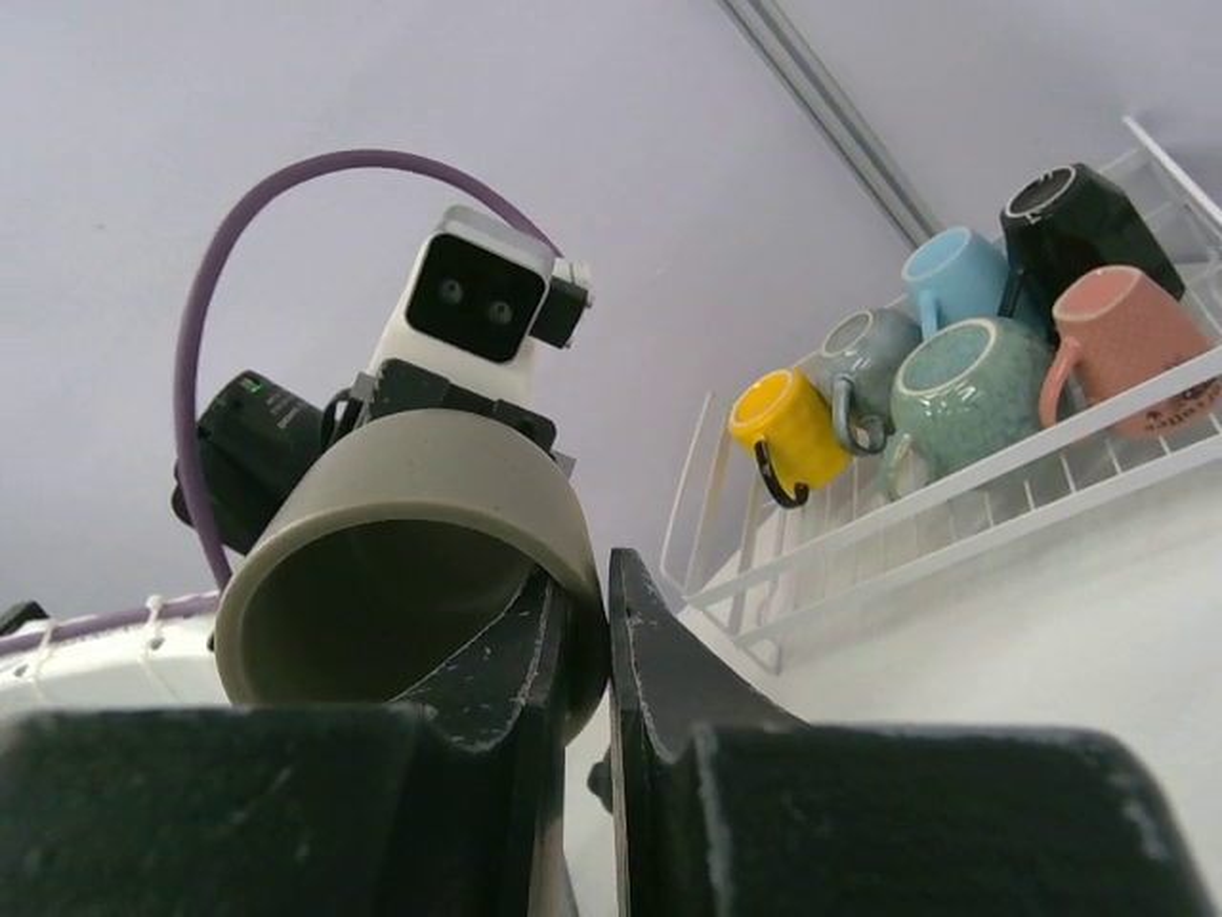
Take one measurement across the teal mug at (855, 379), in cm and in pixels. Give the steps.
True span ~ 10.9 cm
Endpoints: (837, 436), (878, 310)
Span in the image = sqrt((878 - 837)**2 + (436 - 310)**2) = 133 px
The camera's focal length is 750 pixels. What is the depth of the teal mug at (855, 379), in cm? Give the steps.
Depth = focal length * true span / span in the image = 750 * 10.9 / 133 = 61.5 cm
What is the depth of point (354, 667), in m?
0.156
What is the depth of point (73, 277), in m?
0.651
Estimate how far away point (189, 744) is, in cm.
3.3
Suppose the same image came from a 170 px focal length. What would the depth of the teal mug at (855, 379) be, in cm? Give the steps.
Depth = focal length * true span / span in the image = 170 * 10.9 / 133 = 13.9 cm
